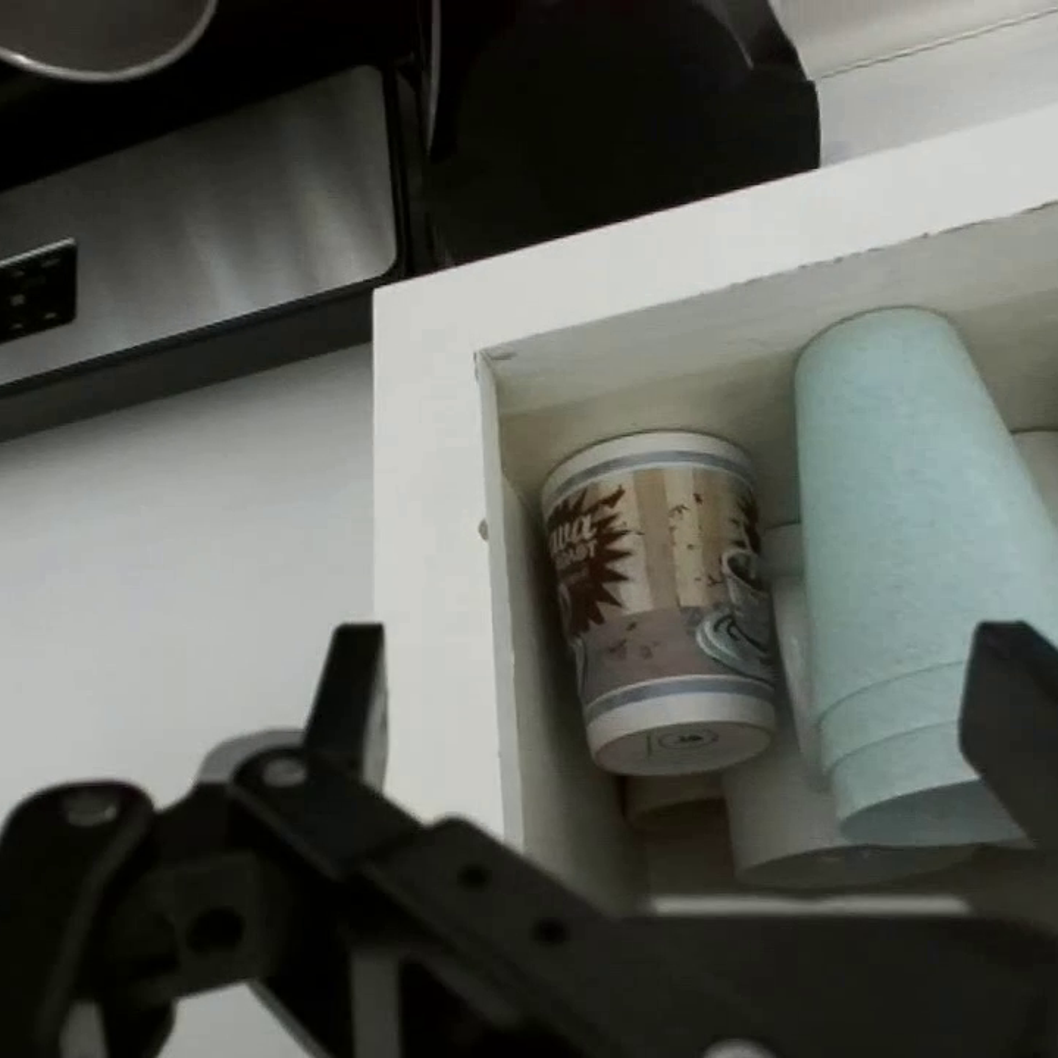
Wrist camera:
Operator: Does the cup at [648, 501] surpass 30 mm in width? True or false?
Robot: true
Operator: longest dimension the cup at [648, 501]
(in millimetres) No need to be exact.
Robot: roughly 137 mm
